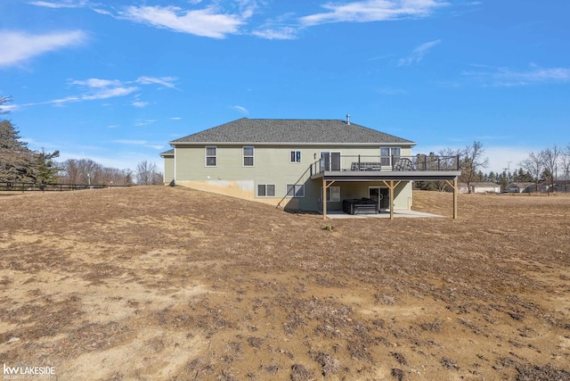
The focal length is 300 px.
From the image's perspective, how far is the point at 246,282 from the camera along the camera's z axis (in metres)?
6.27

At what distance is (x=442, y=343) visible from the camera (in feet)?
12.6

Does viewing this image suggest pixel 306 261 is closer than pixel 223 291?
No

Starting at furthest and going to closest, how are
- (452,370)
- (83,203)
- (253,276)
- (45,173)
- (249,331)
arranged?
(45,173) → (83,203) → (253,276) → (249,331) → (452,370)

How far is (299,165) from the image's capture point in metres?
21.3

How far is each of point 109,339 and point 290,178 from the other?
58.2 feet

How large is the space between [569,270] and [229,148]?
18.2 meters

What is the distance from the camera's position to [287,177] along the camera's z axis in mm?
21156

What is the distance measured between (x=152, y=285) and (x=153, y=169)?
2767 inches

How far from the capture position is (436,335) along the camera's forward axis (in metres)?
4.06

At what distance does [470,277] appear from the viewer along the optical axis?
6723 millimetres

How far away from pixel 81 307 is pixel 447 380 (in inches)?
207

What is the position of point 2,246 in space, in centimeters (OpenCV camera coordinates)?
(-780, 155, 828)

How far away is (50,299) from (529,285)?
9.05 m

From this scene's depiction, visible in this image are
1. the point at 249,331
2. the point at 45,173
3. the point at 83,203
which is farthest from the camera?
the point at 45,173

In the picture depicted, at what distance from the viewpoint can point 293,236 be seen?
1170cm

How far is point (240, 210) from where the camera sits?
16.5 meters

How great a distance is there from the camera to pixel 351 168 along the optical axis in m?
19.6

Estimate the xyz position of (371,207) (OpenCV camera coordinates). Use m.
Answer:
(5.55, 1.08, 19.17)

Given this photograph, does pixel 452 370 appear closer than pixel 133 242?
Yes

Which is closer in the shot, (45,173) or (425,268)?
(425,268)

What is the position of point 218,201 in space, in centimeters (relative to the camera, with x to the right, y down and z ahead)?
(-397, 64, 1794)

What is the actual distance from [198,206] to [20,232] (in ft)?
24.5
